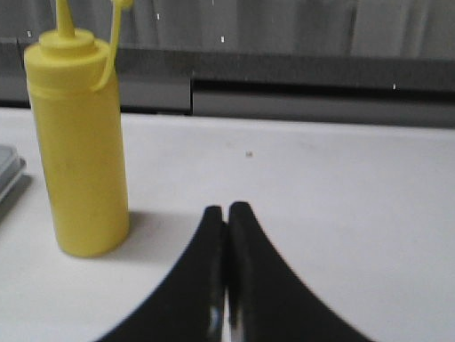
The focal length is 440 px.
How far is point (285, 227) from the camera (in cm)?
40.2
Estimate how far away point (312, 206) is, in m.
0.43
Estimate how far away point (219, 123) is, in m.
0.59
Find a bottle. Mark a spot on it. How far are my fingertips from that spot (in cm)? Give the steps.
Where the fingertips would meet: pixel (237, 238), depth ~ 11.7 cm
Bottle: pixel (70, 66), depth ~ 29.8 cm
Ahead = object depth - fingertip depth = 29.8 - 11.7 = 18.1 cm
Right of the fingertips ~ -10.9 cm
Down from the fingertips ~ -6.7 cm
Distance = sqrt(ahead**2 + right**2 + down**2) = sqrt(18.1**2 + (-10.9)**2 + (-6.7)**2) = 22.2 cm
